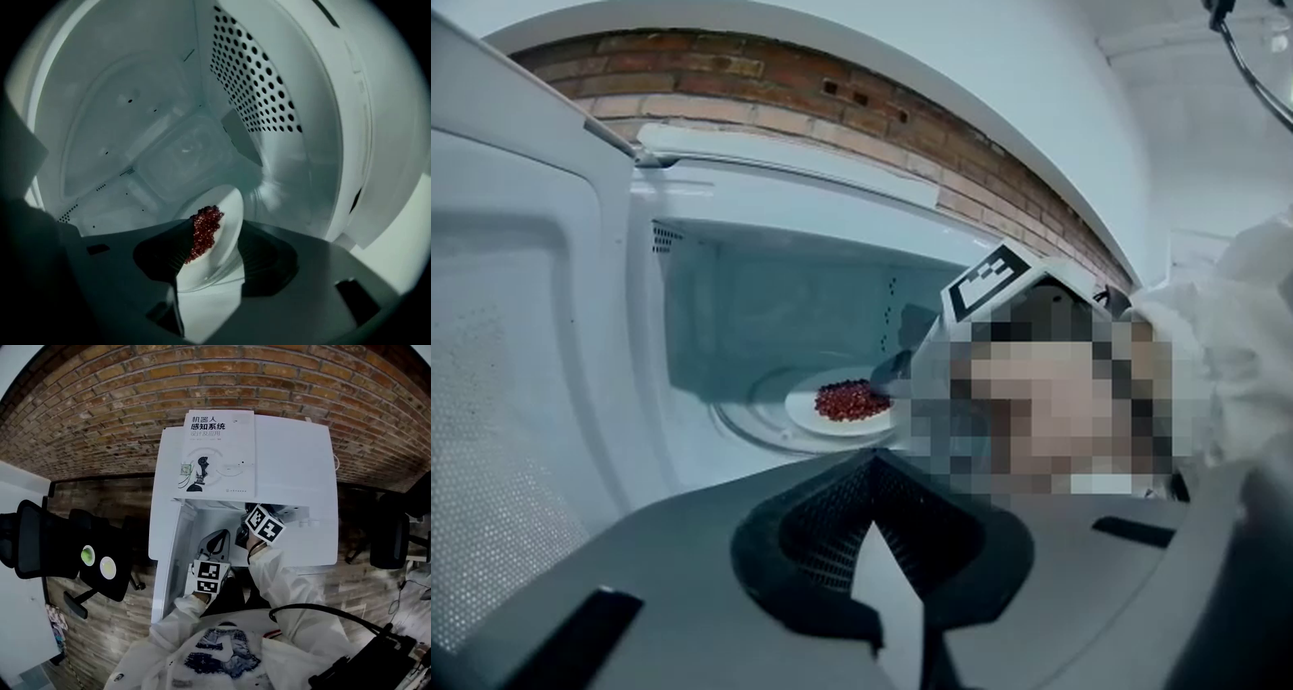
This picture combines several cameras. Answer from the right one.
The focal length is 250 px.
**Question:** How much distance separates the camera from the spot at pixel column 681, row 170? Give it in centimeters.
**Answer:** Roughly 9.4 cm.

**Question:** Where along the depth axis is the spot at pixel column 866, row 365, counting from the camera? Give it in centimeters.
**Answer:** Roughly 45.0 cm.

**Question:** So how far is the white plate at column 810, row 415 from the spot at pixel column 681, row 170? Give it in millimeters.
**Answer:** Roughly 247 mm.

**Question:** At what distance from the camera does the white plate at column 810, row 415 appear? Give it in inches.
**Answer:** Roughly 10.7 in.

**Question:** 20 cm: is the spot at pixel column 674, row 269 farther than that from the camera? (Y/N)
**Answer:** N.

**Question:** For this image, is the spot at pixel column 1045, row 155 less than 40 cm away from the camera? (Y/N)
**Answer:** N.

